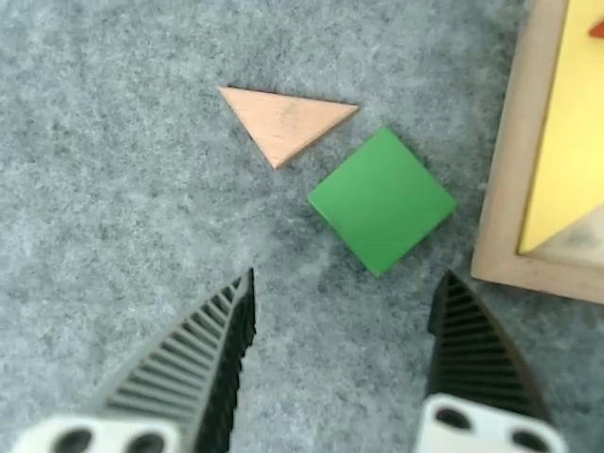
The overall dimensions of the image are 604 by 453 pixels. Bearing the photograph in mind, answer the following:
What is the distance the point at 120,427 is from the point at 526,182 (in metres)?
0.128

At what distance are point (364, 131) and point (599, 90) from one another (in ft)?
0.240

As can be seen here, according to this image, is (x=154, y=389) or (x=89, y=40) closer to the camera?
(x=154, y=389)

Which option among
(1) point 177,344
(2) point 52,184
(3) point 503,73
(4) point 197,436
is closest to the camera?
(4) point 197,436

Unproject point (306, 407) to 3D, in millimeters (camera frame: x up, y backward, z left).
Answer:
(-65, -153, -2)

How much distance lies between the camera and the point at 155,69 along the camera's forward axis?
160 mm

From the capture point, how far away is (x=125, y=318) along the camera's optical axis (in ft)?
0.535

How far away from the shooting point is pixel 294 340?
0.153 m

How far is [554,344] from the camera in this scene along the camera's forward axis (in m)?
0.144

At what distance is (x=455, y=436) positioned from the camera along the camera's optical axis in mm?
71

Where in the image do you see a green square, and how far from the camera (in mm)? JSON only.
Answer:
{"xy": [382, 198], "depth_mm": 141}

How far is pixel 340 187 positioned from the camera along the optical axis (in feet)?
0.466

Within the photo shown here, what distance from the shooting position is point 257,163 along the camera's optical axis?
0.155 metres

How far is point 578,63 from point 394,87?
0.056 meters

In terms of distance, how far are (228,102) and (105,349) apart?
4.09 inches

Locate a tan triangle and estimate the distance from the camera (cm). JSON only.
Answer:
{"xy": [284, 121], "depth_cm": 14.9}

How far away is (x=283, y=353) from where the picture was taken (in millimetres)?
153

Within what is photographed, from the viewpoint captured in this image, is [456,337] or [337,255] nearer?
[456,337]

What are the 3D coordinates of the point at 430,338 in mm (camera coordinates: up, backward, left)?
(-38, -146, -44)
